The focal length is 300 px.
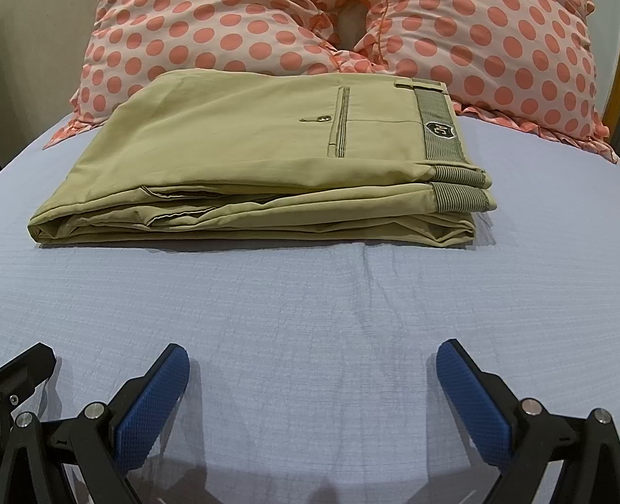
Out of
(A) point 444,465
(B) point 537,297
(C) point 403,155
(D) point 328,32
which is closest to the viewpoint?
(A) point 444,465

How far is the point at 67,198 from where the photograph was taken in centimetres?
15.6

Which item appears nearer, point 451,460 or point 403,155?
point 451,460

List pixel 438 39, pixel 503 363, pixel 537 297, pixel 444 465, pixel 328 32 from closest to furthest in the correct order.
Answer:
1. pixel 444 465
2. pixel 503 363
3. pixel 537 297
4. pixel 438 39
5. pixel 328 32

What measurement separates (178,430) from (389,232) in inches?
5.53

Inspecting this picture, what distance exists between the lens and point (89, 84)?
0.319m

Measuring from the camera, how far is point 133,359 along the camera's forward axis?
11.3 centimetres

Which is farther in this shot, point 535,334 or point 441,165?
point 441,165

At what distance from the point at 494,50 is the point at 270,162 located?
13.33 inches

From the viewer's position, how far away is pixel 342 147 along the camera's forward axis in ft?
0.632

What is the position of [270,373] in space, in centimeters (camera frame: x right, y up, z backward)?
(-1.6, -4.8, -11.2)

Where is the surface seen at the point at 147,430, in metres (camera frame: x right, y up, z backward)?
(-0.047, -0.051, -0.065)

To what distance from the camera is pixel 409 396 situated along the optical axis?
102 millimetres

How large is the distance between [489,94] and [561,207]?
19.7 centimetres

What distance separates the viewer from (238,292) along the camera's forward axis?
5.50 inches

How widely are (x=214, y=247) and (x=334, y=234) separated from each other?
67 millimetres

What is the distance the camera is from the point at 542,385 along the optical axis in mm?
96

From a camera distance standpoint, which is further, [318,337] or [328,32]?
[328,32]

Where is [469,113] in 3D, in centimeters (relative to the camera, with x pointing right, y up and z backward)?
(20.3, 17.9, -31.4)

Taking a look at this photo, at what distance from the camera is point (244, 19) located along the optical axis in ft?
1.032

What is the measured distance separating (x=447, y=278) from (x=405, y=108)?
16.6 centimetres

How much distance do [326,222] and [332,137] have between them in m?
0.082

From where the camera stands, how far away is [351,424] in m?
0.097
